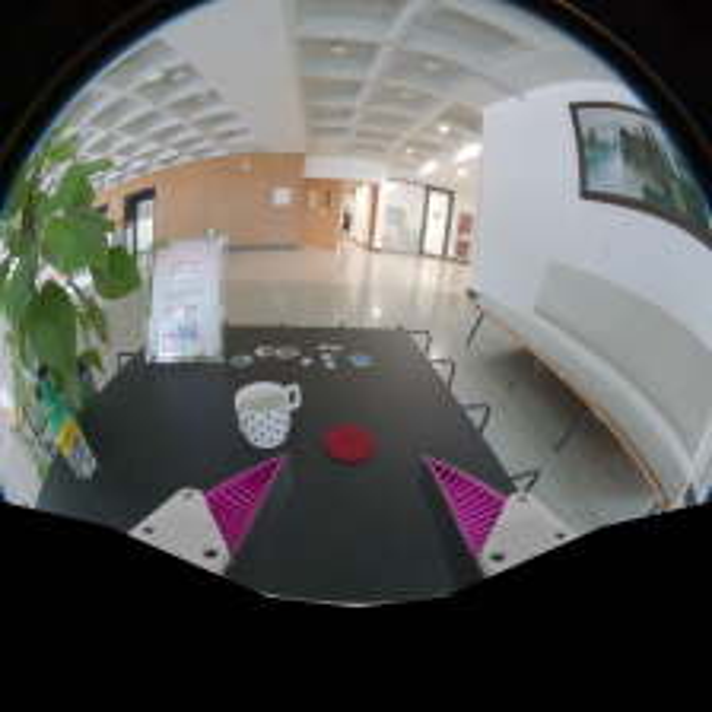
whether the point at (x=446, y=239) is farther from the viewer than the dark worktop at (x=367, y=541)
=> yep
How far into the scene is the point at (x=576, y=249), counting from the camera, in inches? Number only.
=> 62.6
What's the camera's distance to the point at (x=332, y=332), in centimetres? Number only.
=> 91.3
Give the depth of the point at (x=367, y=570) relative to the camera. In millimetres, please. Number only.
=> 257
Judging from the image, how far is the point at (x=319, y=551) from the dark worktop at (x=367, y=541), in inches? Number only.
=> 2.5
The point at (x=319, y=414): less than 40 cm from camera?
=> nope
